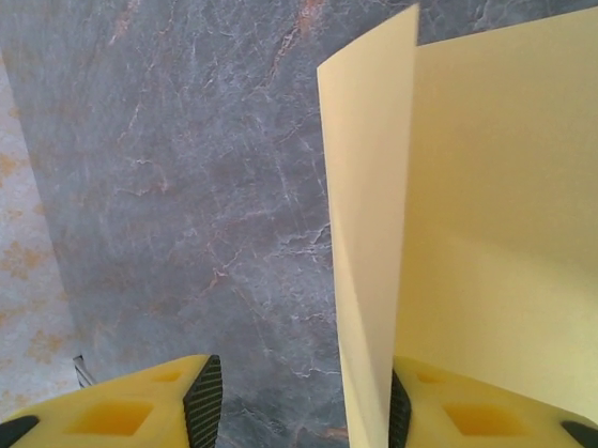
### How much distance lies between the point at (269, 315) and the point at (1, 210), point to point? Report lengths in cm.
roughly 56.6 centimeters

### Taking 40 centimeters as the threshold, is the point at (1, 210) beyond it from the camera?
yes

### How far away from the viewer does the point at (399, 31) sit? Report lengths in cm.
roughly 11.8 centimeters

